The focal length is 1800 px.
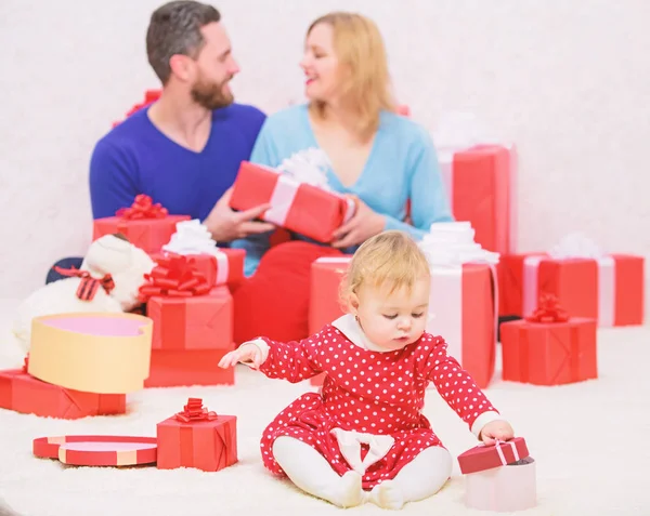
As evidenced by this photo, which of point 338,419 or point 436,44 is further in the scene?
point 436,44

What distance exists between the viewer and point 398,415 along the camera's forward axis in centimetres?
262

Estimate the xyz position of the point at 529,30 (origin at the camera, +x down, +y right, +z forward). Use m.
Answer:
(-0.67, 0.60, 5.28)

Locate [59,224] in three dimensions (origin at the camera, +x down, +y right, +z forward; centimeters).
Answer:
(-11, -83, 563)

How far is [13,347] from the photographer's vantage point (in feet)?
13.6

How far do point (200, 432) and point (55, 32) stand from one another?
9.91 feet

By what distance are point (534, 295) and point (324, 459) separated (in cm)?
232

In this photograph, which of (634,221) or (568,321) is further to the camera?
(634,221)

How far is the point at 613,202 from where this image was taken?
17.4ft

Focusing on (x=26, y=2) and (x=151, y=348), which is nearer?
(x=151, y=348)

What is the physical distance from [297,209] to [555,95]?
1.33 m

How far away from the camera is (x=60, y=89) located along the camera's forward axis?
18.2 feet

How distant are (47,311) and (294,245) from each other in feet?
2.56

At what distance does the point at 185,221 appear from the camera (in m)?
4.30

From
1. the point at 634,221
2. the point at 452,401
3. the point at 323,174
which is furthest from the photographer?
the point at 634,221

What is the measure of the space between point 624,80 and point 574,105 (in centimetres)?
16

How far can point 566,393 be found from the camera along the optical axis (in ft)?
12.0

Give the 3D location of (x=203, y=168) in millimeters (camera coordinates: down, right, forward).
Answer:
(-238, -322, 4761)

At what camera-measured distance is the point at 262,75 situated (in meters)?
5.55

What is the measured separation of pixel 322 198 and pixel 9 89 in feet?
5.64

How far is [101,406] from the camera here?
11.0ft

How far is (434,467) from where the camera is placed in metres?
2.53

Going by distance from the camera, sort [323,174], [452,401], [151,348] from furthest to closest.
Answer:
[323,174]
[151,348]
[452,401]
